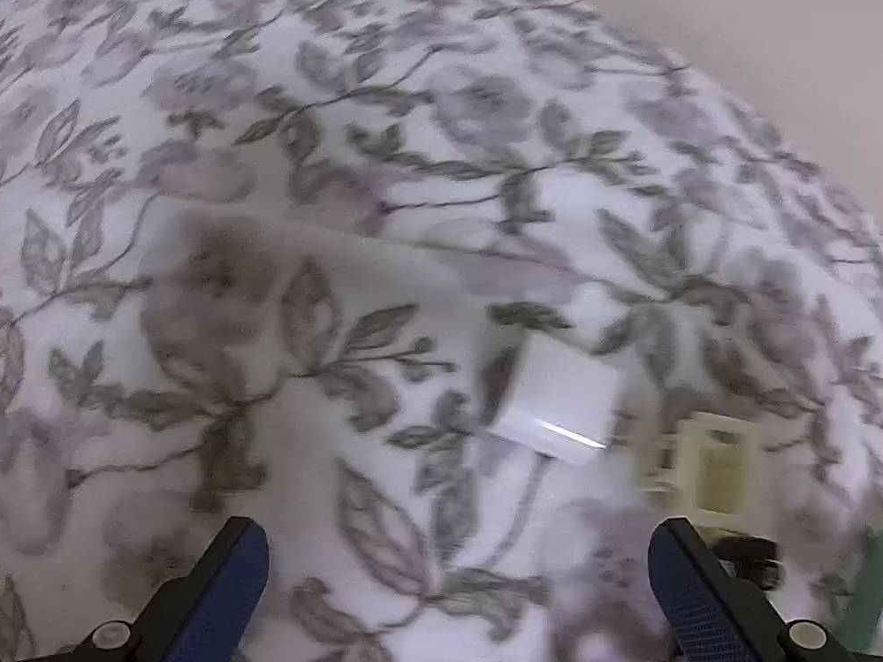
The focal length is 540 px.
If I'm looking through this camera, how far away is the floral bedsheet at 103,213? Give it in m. Maybe 0.213 metres.
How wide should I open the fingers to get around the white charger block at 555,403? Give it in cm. About 4.4 centimetres, judging by the image.
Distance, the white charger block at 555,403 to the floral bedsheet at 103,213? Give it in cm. Approximately 22.5 centimetres.
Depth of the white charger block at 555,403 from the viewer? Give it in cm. It's about 20.0 centimetres away.
